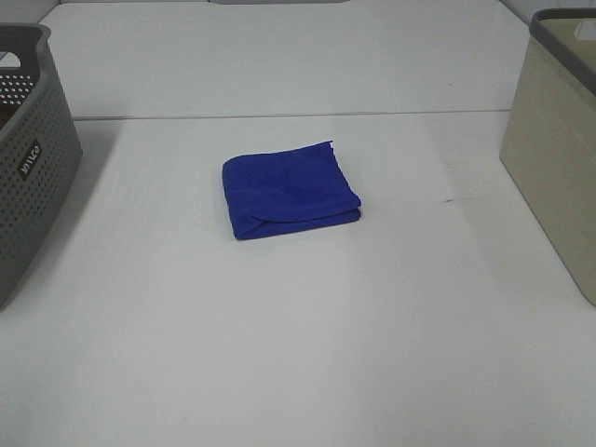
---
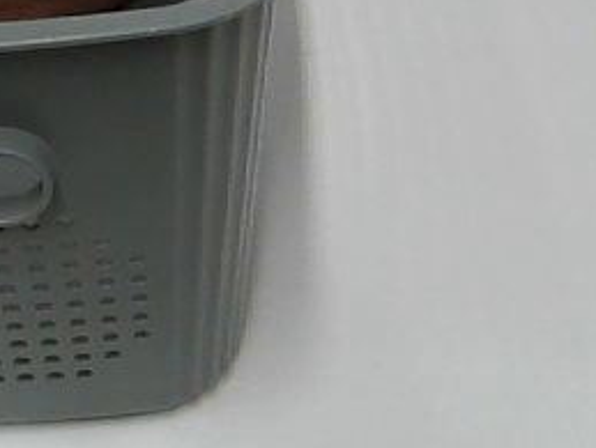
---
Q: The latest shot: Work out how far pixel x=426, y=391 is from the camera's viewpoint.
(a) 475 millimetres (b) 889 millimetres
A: a
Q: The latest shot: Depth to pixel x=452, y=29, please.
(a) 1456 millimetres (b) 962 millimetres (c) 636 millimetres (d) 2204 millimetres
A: c
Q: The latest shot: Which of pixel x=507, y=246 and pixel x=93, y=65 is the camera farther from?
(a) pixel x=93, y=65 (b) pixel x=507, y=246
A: b
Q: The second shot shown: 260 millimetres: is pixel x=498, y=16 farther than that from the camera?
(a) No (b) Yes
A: b
